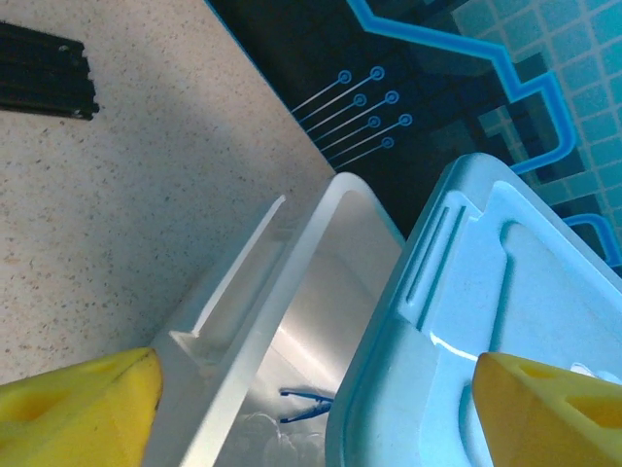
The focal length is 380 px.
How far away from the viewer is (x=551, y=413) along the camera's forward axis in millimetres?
64

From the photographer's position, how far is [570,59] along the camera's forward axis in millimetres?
409

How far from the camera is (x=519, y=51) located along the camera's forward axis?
41.8 centimetres

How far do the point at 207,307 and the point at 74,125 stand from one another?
0.771 feet

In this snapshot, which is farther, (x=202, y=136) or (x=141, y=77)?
(x=202, y=136)

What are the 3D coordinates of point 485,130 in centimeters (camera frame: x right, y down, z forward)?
(22.8, -13.3, 49.1)

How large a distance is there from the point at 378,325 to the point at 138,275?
0.224 meters

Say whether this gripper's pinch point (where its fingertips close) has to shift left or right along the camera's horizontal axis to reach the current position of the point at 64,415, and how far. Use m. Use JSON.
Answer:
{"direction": "left", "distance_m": 0.042}

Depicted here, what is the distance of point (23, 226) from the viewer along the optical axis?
25.7cm

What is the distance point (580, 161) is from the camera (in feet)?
1.574

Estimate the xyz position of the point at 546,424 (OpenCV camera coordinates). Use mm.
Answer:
(41, 33, 65)

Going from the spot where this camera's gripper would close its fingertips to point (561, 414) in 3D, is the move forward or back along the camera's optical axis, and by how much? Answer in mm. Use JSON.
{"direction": "back", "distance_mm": 31}

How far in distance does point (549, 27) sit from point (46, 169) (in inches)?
19.43

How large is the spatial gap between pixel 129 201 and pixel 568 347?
33.0cm

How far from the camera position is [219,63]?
446 mm

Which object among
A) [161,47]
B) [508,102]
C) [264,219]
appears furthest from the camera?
[508,102]

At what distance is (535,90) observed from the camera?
0.441m

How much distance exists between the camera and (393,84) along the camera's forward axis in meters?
0.485

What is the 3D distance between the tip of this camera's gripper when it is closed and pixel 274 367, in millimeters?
312

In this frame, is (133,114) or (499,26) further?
(499,26)

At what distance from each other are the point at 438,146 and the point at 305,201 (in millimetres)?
203

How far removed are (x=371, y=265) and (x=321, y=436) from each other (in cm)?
21.6

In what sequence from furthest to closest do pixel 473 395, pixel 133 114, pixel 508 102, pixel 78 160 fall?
pixel 508 102
pixel 133 114
pixel 78 160
pixel 473 395

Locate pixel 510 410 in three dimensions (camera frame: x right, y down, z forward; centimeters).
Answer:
(4.1, 3.6, 7.7)

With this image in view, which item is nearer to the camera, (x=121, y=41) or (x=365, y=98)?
(x=121, y=41)

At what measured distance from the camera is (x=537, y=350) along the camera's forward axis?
0.197 m

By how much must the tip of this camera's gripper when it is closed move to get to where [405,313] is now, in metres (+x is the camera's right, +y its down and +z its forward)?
(0.039, 0.000, 0.069)
